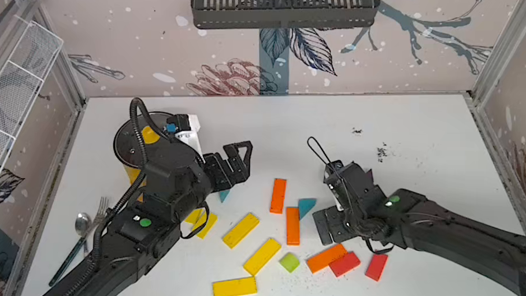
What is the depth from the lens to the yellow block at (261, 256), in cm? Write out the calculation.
Physical size ≈ 9.6 cm
Edges: (245, 271), (277, 240)
Apparent size = √((277 - 245)² + (271 - 240)²) = 45 px
Focal length ≈ 420 px
Distance from the camera = focal length × physical size / apparent size = 420 × 9.6 / 45 = 89.6 cm
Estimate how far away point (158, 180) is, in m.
0.576
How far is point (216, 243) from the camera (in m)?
0.946
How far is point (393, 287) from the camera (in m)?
0.881
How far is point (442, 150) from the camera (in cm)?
110.9
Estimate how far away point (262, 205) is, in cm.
99.9
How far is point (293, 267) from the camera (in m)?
0.905
